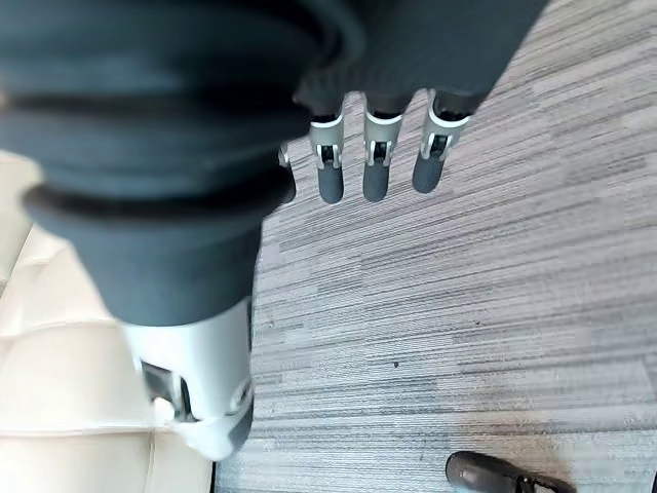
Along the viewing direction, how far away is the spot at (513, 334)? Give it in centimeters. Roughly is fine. approx. 58 cm
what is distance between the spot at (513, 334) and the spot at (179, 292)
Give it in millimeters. approx. 658 mm
